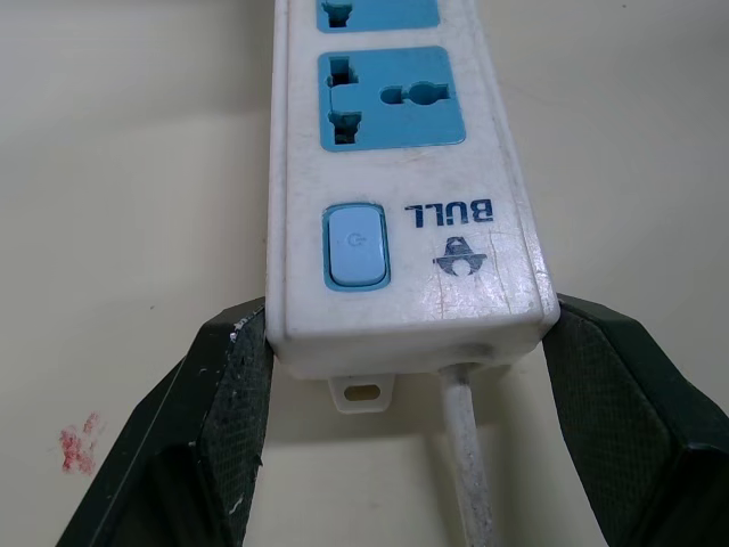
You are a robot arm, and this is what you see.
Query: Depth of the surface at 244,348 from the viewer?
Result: Maybe 75 mm.
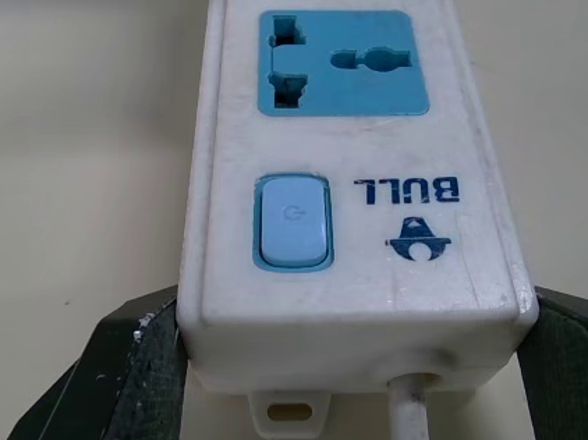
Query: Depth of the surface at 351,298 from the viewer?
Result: Maybe 80 mm.
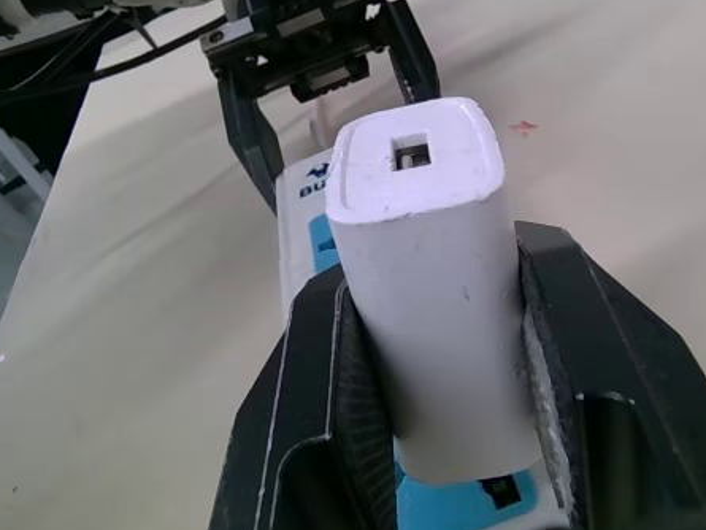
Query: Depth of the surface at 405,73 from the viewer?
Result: Maybe 228 mm.
